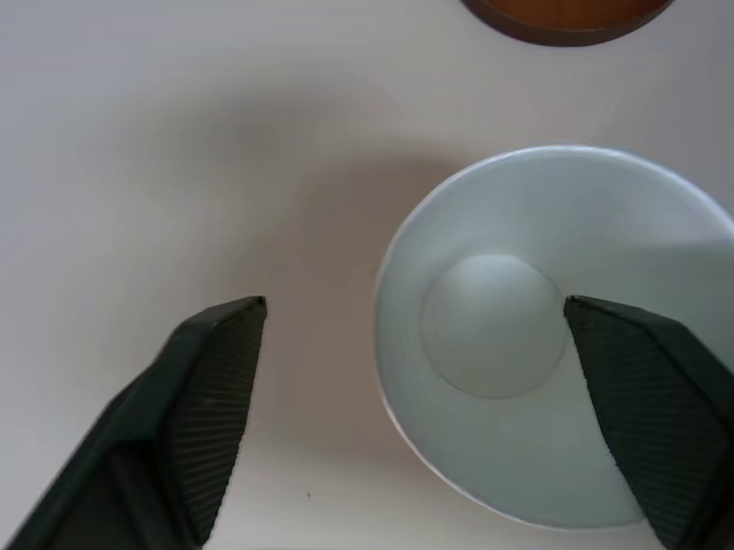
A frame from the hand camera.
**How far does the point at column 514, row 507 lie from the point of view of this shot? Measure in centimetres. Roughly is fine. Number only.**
9

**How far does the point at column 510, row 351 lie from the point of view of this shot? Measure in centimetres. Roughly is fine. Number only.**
16

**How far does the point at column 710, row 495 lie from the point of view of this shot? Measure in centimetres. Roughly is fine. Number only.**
6

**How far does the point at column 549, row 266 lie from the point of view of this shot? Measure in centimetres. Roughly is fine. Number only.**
15

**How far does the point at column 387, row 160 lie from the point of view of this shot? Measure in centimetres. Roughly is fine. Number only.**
18

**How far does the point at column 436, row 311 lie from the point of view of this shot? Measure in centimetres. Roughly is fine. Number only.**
16

